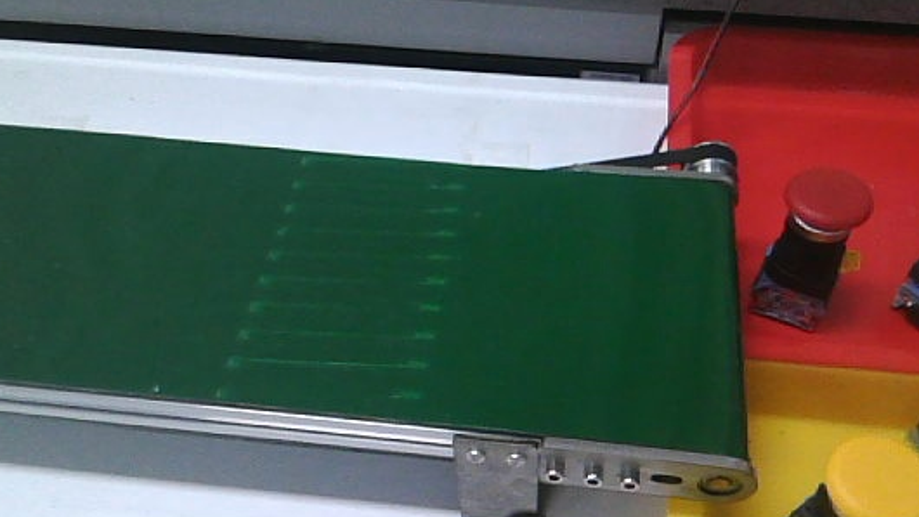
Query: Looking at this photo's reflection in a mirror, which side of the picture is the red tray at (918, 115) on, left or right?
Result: Left
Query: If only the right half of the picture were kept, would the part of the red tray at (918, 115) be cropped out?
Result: No
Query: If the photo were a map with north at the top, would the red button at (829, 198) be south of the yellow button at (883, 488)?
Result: No
